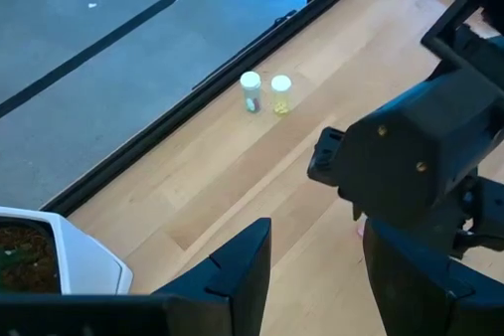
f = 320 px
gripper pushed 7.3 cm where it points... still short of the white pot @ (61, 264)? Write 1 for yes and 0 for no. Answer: 1
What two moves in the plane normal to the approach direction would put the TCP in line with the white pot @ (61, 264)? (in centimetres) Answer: 19.5 cm to the left / 9.7 cm down
